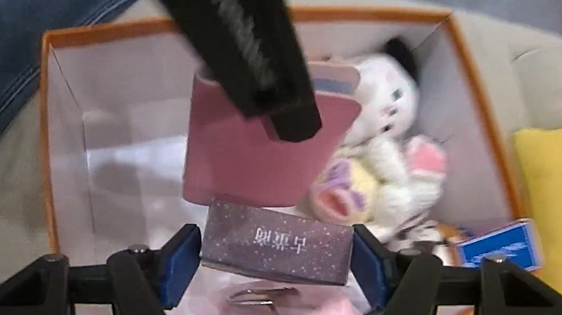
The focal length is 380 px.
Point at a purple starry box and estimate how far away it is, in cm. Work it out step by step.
Pixel: (245, 240)
Edge pixels: (204, 232), (349, 260)
Size in the image = √((349 - 204)² + (260 - 232)²) = 148 px
True size ≈ 4.8 cm
Depth = focal length · true size / size in the image = 380 · 4.8 / 148 = 12.3 cm
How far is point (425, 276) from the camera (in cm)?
7.8
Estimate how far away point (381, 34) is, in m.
0.27
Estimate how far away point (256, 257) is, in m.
0.12
